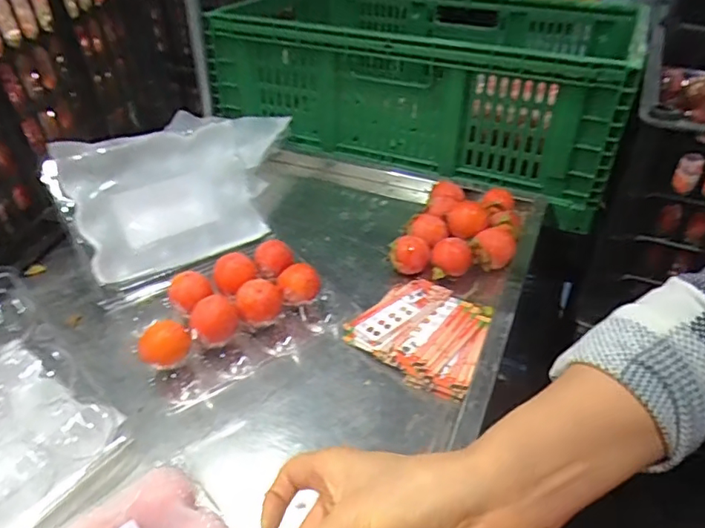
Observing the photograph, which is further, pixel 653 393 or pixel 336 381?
pixel 336 381

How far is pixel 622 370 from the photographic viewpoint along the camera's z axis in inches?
12.27

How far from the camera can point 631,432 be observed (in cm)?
30.1

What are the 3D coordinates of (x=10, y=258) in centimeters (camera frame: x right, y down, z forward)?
(-38.2, -0.6, 60.0)

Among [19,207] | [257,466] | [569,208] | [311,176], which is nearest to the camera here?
[257,466]

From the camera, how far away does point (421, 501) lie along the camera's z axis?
10.24 inches

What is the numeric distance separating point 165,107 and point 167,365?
0.522m

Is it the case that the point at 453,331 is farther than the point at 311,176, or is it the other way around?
the point at 311,176

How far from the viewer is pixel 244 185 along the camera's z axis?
24.13 inches

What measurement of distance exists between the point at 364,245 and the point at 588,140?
0.986ft

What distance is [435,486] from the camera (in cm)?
26.4

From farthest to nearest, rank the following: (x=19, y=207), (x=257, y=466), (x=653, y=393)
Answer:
(x=19, y=207) > (x=257, y=466) > (x=653, y=393)

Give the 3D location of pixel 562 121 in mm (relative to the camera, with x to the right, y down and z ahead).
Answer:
(261, -178, 667)

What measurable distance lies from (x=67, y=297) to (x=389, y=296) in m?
0.341

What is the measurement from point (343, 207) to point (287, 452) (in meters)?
0.369

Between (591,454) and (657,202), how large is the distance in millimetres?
415

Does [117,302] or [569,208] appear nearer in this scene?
[117,302]

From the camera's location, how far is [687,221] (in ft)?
1.982

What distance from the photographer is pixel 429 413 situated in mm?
449

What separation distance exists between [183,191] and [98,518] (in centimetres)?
35.1

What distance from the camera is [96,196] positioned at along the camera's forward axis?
0.540 m

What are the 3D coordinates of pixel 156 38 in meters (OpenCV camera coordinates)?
(-0.573, -0.659, 1.563)

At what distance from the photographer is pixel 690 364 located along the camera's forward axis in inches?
12.41
